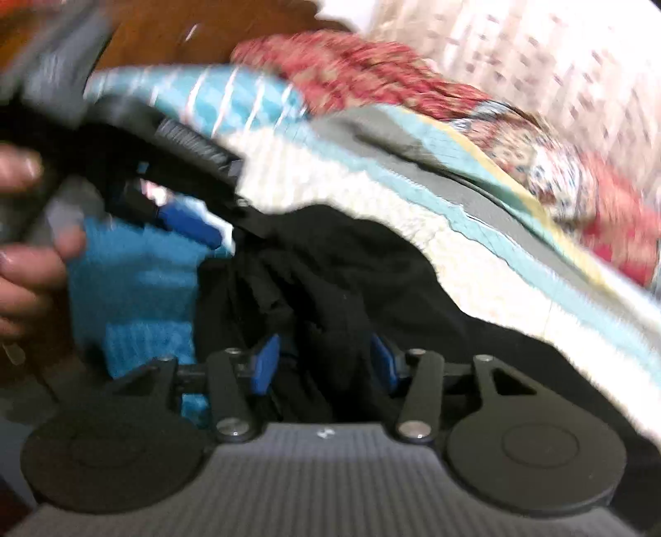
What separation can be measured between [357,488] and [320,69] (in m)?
1.037

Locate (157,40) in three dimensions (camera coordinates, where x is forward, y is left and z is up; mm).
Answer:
(656, 508, 688)

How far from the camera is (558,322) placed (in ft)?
0.994

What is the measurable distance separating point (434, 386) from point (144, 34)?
1072mm

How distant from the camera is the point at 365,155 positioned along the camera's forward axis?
674 millimetres

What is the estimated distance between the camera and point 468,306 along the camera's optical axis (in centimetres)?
29.8

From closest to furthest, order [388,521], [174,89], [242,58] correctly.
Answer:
[388,521] → [174,89] → [242,58]

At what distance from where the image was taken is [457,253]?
0.382m

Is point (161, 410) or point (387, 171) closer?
point (161, 410)

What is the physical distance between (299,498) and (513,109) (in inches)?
43.16

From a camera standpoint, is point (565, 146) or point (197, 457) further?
point (565, 146)

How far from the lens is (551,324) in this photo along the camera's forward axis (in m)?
0.297

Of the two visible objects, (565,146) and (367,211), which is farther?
(565,146)

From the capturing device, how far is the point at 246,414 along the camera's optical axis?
0.060m

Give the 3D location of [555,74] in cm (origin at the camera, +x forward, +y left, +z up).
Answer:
(79.3, -93.2, 76.8)

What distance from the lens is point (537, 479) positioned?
0.112 ft

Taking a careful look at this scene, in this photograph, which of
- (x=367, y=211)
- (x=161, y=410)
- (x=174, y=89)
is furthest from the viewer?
(x=174, y=89)

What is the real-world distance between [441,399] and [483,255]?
15.21 inches

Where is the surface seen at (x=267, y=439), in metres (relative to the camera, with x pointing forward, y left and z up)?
(0.053, 0.011, -0.034)

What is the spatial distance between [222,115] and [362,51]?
66.5cm

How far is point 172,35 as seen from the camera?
2.219 ft

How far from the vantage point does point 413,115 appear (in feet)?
2.489

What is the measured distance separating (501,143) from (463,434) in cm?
76.9
